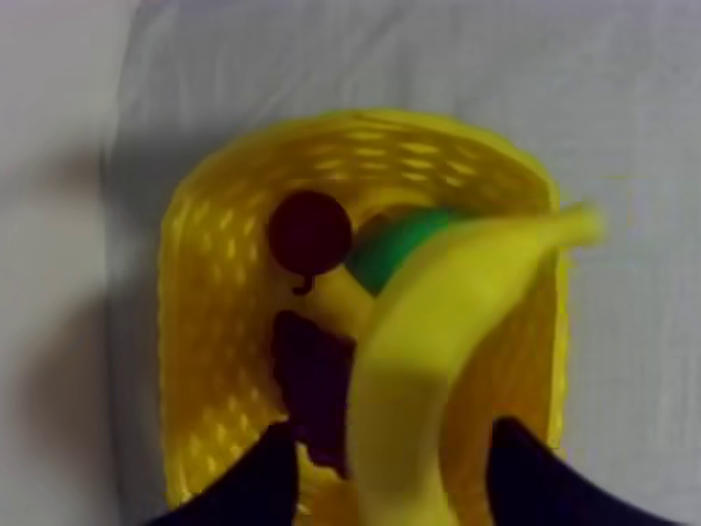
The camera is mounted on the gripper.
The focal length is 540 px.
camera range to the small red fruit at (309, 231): 30.8 centimetres
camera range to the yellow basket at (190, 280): 27.4 centimetres
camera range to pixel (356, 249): 30.9 centimetres
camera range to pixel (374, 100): 35.5 centimetres
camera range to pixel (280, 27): 36.7 centimetres
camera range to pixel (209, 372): 28.5 centimetres
